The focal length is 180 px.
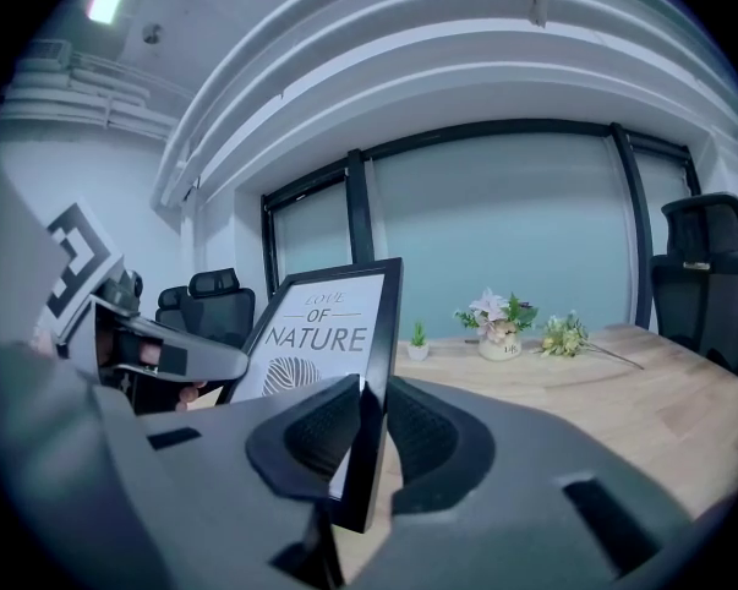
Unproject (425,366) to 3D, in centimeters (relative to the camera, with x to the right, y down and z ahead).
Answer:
(15.5, 20.1, 48.4)

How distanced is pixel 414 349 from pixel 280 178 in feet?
4.59

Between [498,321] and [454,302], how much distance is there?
537 mm

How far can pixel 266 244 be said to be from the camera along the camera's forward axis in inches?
54.35

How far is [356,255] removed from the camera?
102.6cm

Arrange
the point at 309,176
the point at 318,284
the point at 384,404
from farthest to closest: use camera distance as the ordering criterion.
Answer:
the point at 309,176 > the point at 318,284 > the point at 384,404

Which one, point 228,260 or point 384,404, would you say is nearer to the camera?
point 384,404

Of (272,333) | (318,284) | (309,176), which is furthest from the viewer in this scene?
(309,176)

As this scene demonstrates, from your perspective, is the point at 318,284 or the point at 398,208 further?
the point at 398,208

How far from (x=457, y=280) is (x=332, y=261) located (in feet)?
2.60

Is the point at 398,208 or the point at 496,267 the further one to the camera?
the point at 398,208

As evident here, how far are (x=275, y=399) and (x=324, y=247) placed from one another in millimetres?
1238

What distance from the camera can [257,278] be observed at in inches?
52.96

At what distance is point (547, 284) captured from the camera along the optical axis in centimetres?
69.5

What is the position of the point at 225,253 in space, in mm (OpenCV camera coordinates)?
(-1147, -314, 1247)

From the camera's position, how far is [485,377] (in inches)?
14.87

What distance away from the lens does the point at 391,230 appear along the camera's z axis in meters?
1.02

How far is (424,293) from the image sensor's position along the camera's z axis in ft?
3.25

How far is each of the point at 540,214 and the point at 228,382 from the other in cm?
119.6

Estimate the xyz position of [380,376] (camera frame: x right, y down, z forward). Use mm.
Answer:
(7, 54, 116)

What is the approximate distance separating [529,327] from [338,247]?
3.549ft

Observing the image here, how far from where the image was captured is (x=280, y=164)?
0.96 metres

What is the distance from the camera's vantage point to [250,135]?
820 millimetres
